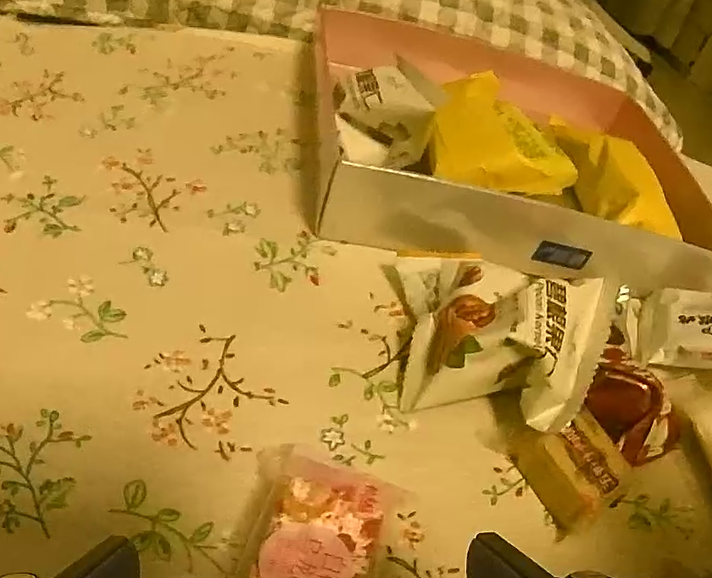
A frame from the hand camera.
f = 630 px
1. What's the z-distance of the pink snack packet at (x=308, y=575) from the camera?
16.1 centimeters
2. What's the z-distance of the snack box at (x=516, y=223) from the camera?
29.5 centimeters
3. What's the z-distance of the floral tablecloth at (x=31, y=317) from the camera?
21.8 centimeters
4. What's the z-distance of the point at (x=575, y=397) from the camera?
22.9 centimeters
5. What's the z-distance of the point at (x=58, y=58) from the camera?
34.5 centimeters
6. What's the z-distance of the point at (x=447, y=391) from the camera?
23.5 centimeters
